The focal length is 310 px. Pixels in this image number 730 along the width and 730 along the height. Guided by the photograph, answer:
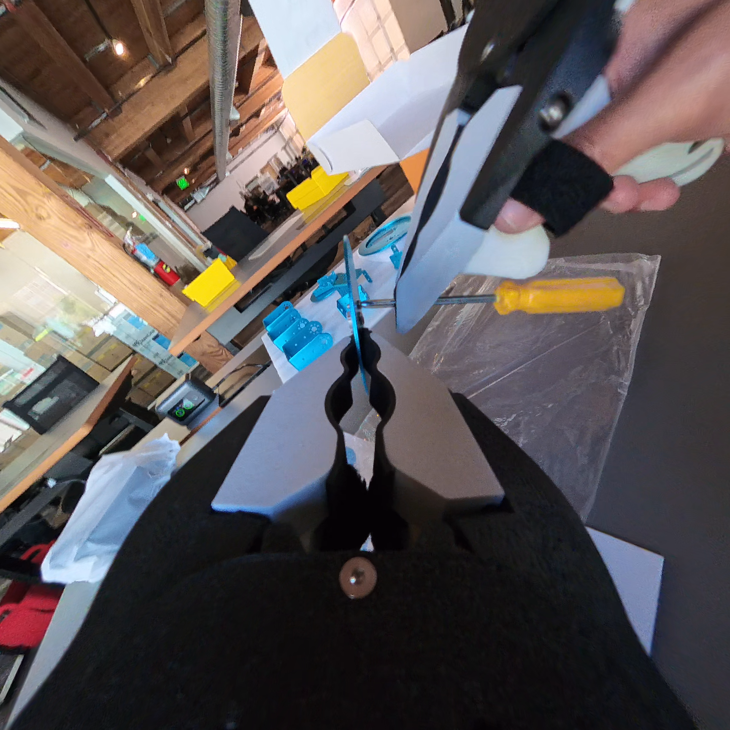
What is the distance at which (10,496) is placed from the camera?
1126mm

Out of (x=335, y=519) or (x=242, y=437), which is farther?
(x=335, y=519)

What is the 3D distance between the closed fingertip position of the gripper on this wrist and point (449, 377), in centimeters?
13.6

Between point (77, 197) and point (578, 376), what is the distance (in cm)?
487.9

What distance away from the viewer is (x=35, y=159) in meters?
2.99

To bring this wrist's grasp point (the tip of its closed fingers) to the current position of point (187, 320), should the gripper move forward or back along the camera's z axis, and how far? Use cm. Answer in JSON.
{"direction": "forward", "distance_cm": 127.2}

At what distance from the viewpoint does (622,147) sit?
10.4 centimetres

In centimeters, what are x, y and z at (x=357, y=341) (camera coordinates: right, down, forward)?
(-0.3, -0.9, 12.6)

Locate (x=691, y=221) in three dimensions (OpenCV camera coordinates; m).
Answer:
(0.244, -0.108, 0.230)

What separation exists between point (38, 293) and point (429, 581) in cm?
466.0

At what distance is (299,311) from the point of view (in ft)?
1.95

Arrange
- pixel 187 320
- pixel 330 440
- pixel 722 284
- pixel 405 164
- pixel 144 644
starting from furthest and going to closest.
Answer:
1. pixel 187 320
2. pixel 405 164
3. pixel 722 284
4. pixel 330 440
5. pixel 144 644

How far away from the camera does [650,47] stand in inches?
3.89

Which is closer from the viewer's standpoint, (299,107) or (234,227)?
(299,107)

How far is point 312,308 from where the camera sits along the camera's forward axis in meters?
0.56

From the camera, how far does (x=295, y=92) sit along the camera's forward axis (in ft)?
3.43

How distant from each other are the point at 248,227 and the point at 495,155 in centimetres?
244.6

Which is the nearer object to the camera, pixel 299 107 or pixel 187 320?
pixel 299 107

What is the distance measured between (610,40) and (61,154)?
5.14 metres

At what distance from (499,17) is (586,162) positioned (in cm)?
6.5

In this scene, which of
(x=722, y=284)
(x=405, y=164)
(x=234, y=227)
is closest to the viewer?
(x=722, y=284)

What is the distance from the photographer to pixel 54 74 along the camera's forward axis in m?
4.03

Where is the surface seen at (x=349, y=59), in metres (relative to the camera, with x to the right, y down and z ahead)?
(-0.053, -1.081, 1.085)

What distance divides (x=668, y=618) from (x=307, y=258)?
1329mm

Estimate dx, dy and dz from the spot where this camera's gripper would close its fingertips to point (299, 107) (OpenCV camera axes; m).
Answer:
(-0.228, -0.885, 0.917)

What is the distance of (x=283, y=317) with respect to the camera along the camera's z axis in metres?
0.55

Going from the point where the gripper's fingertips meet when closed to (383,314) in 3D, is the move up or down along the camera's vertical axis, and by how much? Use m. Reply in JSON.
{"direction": "up", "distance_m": 0.052}
